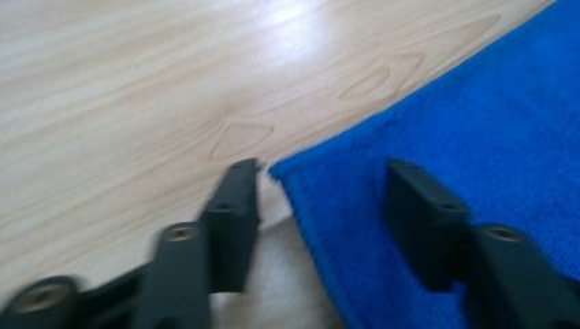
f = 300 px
distance from camera to the cloth located at <480, 137> (m)	0.128
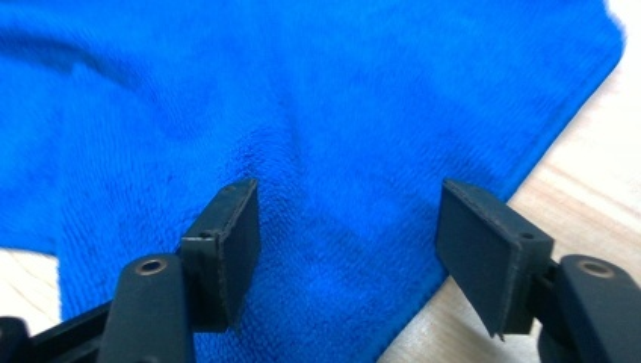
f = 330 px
distance from camera to the pale wooden counter located at <597, 188> (m)	0.114
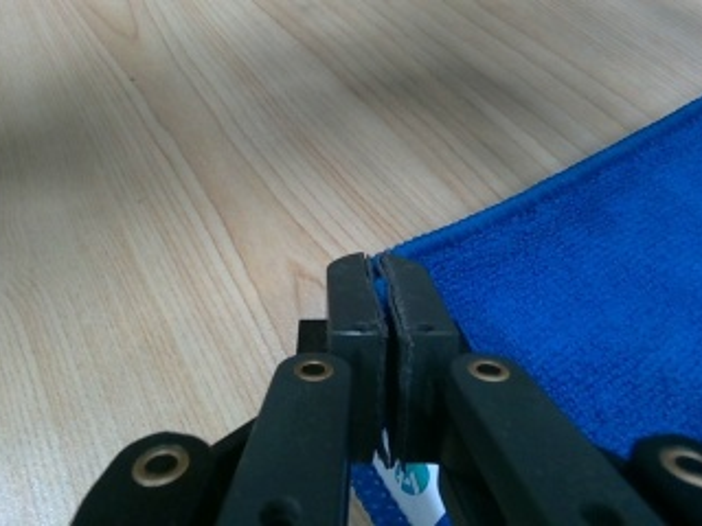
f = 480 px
distance from camera to the white label located at <413, 485> (m)	0.087
